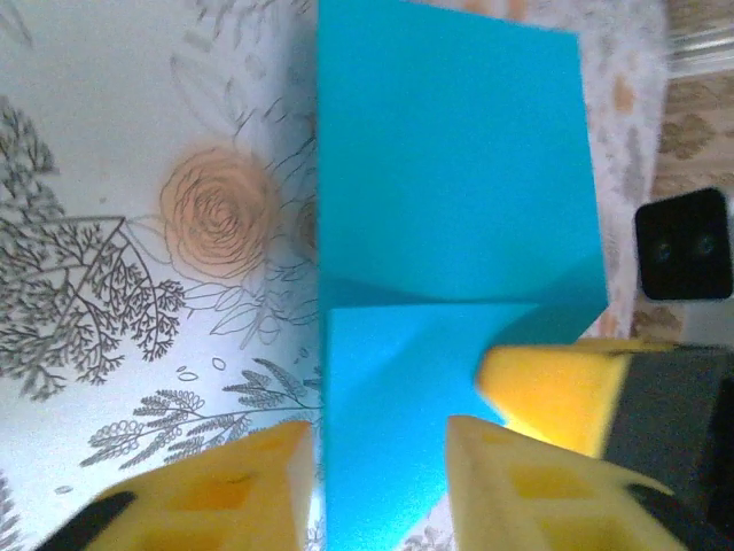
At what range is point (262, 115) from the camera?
0.471 feet

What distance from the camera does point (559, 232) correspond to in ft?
0.49

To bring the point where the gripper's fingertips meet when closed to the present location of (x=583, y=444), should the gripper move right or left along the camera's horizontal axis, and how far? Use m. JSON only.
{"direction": "right", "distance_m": 0.054}

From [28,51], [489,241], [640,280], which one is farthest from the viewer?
[640,280]

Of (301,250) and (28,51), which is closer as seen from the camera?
(28,51)

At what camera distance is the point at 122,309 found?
0.387ft

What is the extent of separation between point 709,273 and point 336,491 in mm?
153

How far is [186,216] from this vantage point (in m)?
0.13

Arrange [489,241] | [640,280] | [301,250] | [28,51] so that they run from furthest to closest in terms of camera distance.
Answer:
[640,280]
[301,250]
[489,241]
[28,51]

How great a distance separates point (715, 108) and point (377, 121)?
2.334ft

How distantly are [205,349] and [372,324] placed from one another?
0.05m

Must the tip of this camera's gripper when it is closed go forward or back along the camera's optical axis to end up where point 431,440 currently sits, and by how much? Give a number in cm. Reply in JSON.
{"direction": "forward", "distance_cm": 4.1}

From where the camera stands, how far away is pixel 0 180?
97mm

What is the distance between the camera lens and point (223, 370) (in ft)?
0.47

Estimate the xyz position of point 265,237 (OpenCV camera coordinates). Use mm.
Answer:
(-35, -13, 150)

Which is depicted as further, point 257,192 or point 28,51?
point 257,192

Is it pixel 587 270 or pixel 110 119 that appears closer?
pixel 110 119

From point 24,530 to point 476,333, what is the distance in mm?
127

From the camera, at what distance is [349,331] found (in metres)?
0.12

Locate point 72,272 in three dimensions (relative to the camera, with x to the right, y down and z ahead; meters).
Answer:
(-0.073, -0.001, 0.109)

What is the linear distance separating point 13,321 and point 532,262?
0.14 metres

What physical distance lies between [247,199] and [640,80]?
52.9cm

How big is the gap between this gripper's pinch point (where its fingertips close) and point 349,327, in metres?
0.04

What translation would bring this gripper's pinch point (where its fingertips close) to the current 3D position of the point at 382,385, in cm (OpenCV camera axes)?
(0.2, -0.3, 3.5)

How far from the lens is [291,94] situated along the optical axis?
5.94 inches

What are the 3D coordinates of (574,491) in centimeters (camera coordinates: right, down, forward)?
(3.2, 3.4, 7.0)

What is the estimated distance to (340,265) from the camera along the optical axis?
0.415ft
